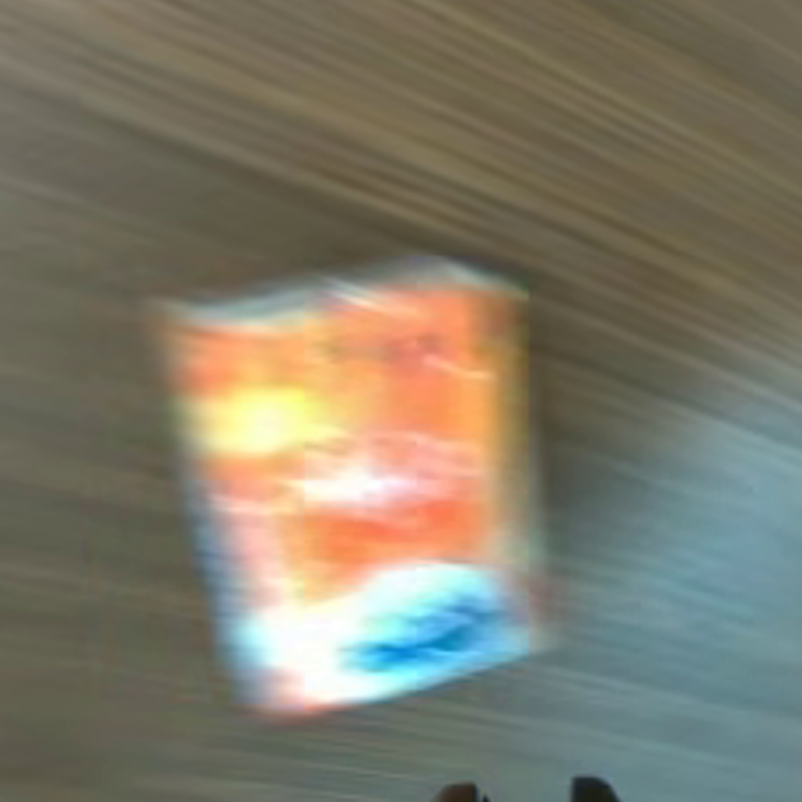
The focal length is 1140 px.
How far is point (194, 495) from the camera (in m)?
0.21
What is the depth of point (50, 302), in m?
0.19
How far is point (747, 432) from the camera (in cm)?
26.2
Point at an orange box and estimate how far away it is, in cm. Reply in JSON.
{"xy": [355, 492], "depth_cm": 19.6}
